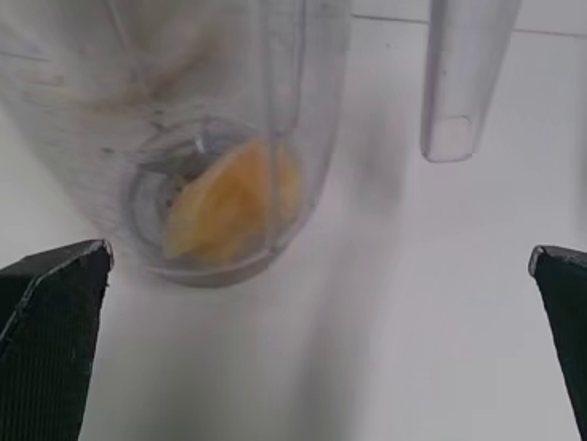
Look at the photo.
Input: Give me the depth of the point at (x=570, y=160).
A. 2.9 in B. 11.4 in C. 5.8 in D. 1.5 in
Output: B.
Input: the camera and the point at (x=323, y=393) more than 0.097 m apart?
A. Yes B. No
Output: A.
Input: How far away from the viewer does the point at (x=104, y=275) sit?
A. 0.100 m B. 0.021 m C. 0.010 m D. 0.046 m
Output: A.
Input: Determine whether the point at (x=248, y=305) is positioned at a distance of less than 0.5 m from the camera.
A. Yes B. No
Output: A.
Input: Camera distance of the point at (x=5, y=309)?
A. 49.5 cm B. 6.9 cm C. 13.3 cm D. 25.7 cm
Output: B.
